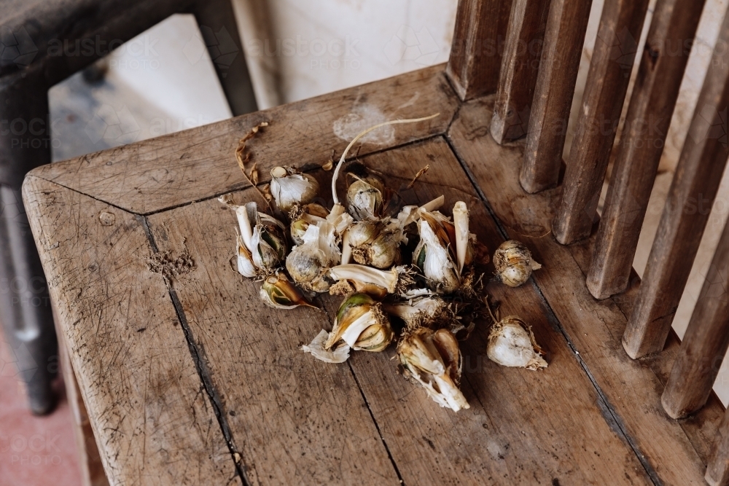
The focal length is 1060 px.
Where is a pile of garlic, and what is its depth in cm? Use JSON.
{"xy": [382, 275], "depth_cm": 81.1}
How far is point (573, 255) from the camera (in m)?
0.863
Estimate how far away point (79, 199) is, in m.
0.891
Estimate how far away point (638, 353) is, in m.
0.803
